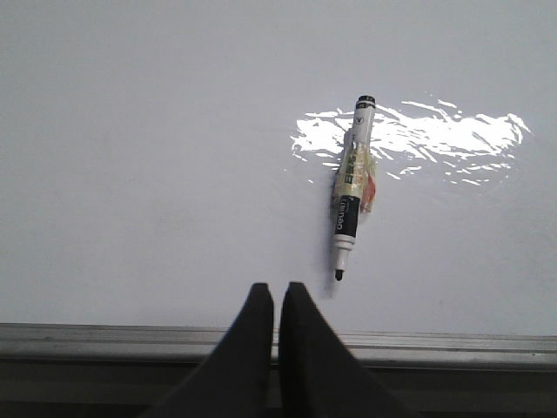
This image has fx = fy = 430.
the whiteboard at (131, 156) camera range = 32cm
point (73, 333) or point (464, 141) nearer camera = Point (73, 333)
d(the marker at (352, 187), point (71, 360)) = 21cm
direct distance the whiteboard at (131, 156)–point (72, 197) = 5cm
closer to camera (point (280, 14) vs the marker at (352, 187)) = The marker at (352, 187)
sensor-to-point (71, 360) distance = 27cm
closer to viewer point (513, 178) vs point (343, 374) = Point (343, 374)
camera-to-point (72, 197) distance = 31cm
